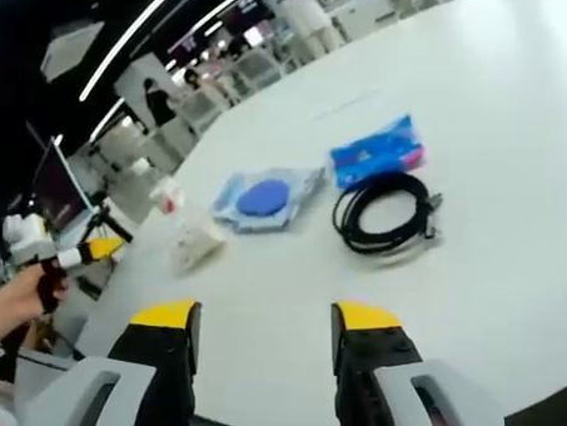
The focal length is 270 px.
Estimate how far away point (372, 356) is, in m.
0.06
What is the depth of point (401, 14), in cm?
245.9
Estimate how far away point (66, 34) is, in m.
2.04
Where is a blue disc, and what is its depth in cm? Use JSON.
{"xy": [264, 199], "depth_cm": 42.5}
